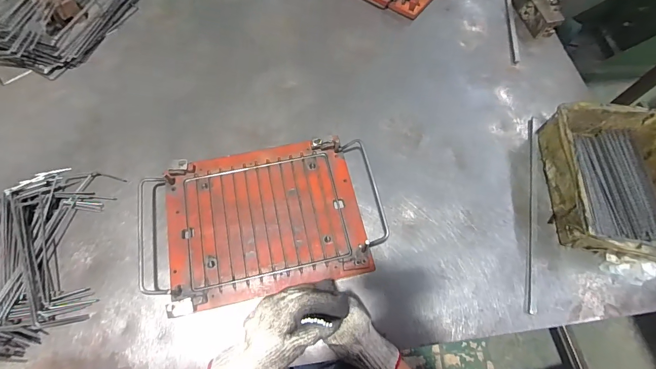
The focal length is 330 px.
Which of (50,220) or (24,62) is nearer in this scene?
(50,220)

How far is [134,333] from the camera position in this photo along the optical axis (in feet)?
1.576

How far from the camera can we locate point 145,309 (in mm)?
492

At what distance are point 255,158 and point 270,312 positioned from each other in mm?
294

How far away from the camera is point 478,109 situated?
0.653 m

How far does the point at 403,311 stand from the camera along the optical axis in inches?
19.93

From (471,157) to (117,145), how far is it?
63.8cm

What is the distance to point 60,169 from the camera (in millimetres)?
569

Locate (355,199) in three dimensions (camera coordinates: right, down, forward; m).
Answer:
(0.046, 0.025, 0.565)

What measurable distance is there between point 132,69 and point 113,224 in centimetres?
31.7

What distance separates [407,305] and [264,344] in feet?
0.812

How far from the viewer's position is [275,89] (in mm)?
654

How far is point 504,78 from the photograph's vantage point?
689 mm

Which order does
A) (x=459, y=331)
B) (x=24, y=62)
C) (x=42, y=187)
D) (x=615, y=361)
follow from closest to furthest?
(x=459, y=331)
(x=42, y=187)
(x=24, y=62)
(x=615, y=361)

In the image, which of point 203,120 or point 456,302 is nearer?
point 456,302

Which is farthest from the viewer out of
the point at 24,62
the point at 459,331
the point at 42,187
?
the point at 24,62

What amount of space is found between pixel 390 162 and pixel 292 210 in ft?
0.641

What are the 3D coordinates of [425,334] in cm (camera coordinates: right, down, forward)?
(14.3, 22.1, 49.2)

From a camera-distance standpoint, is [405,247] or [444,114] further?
[444,114]

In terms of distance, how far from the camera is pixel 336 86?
0.663 m

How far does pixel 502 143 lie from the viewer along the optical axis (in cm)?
62.2

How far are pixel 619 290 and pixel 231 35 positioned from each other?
2.724ft

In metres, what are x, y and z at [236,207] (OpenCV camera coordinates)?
(-0.149, 0.037, 0.544)
